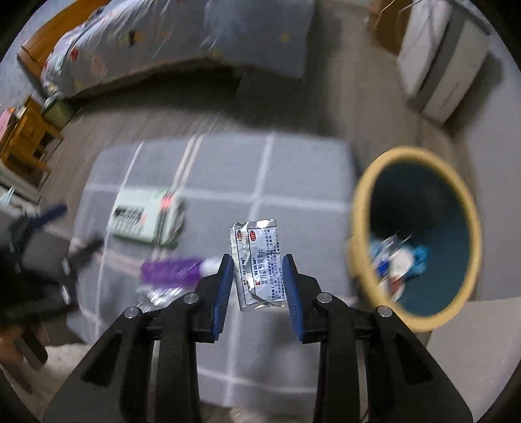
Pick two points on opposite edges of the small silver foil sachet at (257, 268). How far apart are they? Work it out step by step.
True size ≈ 5.6 cm
Endpoints: (252, 220), (262, 307)
Size in the image = √((262 − 252)² + (307 − 220)²) = 88 px
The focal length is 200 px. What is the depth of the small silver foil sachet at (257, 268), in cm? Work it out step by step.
Distance from the camera = focal length × true size ÷ size in the image = 200 × 5.6 ÷ 88 = 12.7 cm
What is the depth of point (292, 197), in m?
0.256
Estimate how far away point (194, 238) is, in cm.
25.5
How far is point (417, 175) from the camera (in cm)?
24.8
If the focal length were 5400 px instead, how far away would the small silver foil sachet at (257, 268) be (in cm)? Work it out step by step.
Distance from the camera = focal length × true size ÷ size in the image = 5400 × 5.6 ÷ 88 = 343.6 cm
